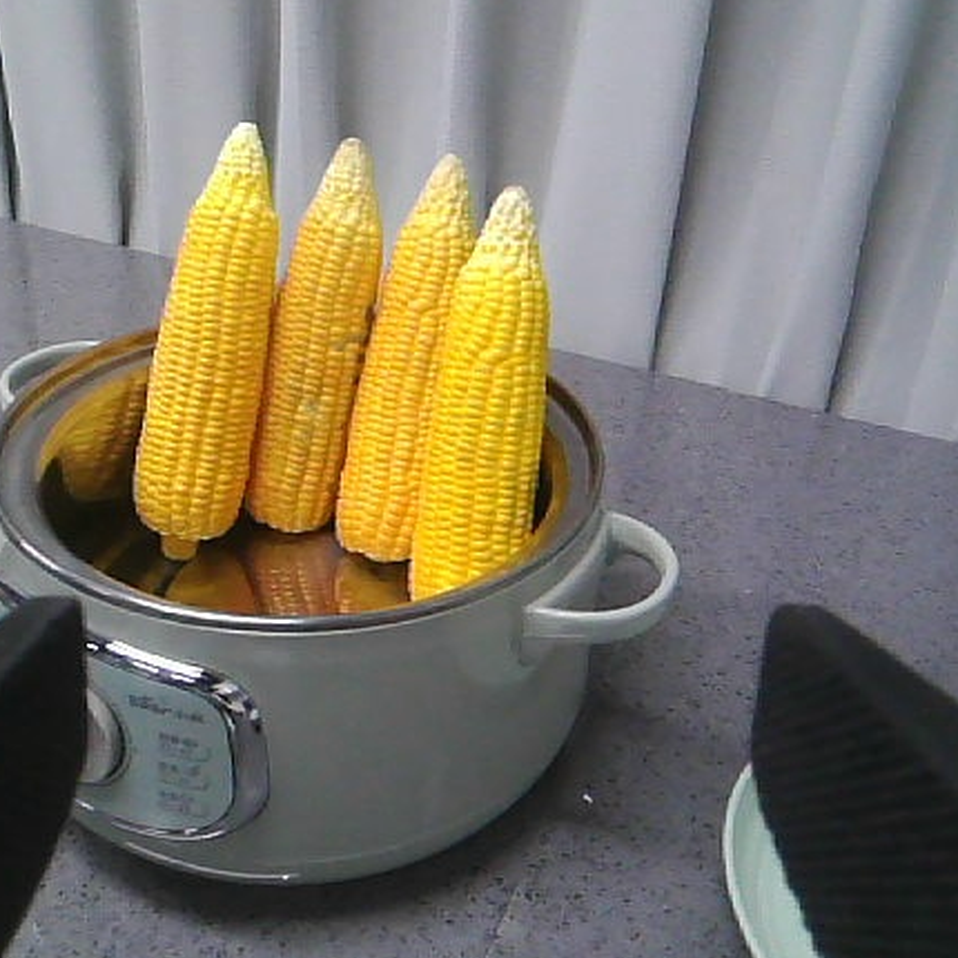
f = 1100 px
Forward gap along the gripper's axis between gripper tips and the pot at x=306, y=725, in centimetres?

roughly 19.0 centimetres

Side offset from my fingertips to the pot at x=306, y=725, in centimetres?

3.8 centimetres to the left

